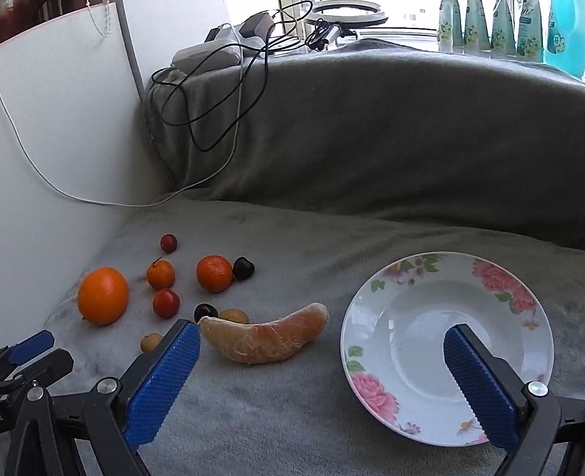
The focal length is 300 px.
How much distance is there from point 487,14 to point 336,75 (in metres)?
0.499

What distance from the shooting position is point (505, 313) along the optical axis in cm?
20.7

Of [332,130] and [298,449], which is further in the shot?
[332,130]

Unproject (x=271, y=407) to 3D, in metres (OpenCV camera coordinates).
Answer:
(-0.020, 0.136, 0.210)

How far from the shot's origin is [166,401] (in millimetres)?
80

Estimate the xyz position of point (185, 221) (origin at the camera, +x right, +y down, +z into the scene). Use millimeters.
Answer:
(-166, -26, 439)

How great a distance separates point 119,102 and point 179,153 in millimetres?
151

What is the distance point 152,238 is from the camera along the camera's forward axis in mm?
425

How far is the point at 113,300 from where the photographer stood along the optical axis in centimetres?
29.9

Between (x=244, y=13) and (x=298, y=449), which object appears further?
(x=244, y=13)

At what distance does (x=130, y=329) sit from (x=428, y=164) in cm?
40.2

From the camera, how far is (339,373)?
0.734 ft

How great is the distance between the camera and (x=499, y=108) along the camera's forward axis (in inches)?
9.21

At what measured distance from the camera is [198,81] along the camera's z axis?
1.250 ft

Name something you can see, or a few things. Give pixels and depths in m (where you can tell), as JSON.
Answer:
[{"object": "floral plate", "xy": [412, 345], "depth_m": 0.225}, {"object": "blue bottle", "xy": [566, 10]}, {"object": "power strip", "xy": [208, 53], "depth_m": 0.379}, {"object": "peeled pomelo segment", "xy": [265, 332], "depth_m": 0.235}, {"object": "grey-covered ledge", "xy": [414, 130], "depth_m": 0.298}]

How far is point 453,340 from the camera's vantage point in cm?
9.3

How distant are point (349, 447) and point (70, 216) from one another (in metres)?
0.478

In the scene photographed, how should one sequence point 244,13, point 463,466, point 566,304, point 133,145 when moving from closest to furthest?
1. point 463,466
2. point 566,304
3. point 133,145
4. point 244,13
